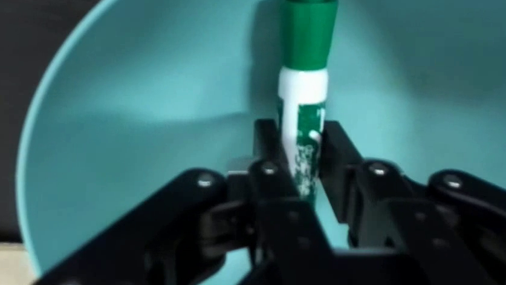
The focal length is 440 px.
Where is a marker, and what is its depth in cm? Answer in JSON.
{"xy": [310, 8], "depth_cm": 13.2}
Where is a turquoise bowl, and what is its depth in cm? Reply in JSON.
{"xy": [463, 67], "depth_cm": 15.2}
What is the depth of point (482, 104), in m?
0.16
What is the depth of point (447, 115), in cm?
16.5
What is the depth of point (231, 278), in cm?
18.2
